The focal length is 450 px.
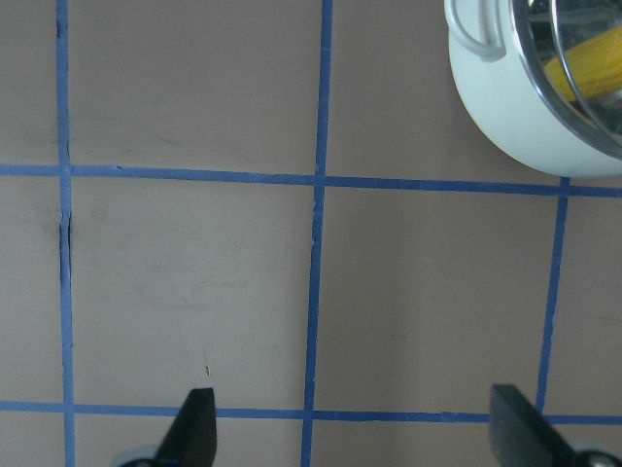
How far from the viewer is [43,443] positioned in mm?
454

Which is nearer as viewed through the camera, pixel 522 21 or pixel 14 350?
pixel 522 21

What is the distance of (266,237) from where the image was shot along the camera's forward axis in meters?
0.435

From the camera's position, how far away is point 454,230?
1.445ft

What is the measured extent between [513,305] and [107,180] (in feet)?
1.361

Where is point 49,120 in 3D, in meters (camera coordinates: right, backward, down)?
(-0.247, -0.416, -0.104)

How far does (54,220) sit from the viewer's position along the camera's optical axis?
42.7 cm

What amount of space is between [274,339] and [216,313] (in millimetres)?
63

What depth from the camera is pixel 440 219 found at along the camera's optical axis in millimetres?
439

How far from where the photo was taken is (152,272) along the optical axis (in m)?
0.436

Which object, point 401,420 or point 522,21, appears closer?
point 522,21

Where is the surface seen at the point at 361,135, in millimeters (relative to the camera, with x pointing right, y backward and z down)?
(43, -427, -92)

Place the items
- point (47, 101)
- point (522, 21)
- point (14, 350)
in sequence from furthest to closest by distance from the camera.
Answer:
point (14, 350)
point (47, 101)
point (522, 21)

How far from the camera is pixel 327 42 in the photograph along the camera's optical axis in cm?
41.5

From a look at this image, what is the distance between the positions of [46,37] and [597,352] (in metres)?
0.616

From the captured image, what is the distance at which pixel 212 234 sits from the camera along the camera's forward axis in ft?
1.420

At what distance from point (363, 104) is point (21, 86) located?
1.037 ft
